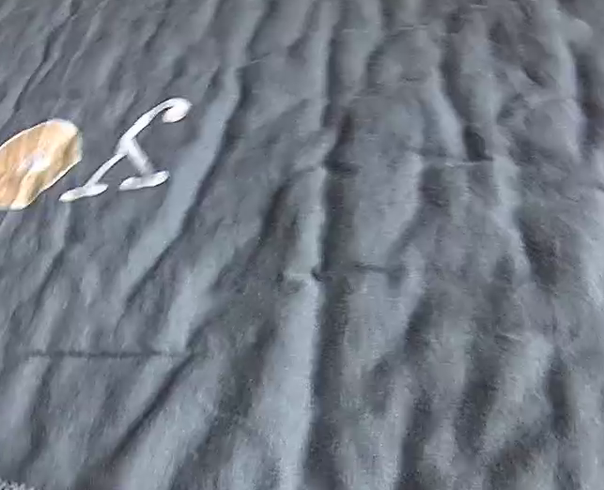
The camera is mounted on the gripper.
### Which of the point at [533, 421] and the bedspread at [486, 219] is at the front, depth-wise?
The point at [533, 421].

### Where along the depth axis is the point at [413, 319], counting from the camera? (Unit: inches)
Approximately 9.4 inches.

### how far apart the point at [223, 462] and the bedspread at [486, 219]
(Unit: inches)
Approximately 5.2 inches.

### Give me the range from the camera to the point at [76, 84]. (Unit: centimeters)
Approximately 38.2 centimeters.

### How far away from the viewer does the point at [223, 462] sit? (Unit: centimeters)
Approximately 21.8 centimeters.

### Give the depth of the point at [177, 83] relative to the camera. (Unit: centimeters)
Approximately 36.1 centimeters.

